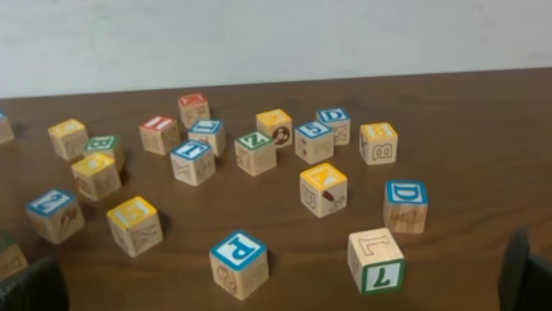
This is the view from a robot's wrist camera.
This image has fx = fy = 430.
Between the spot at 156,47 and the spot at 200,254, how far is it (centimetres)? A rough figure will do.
approx. 35cm
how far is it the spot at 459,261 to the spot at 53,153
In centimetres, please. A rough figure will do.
approx. 43cm
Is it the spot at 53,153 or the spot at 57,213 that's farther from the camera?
the spot at 53,153
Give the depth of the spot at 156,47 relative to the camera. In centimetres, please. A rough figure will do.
approx. 59cm
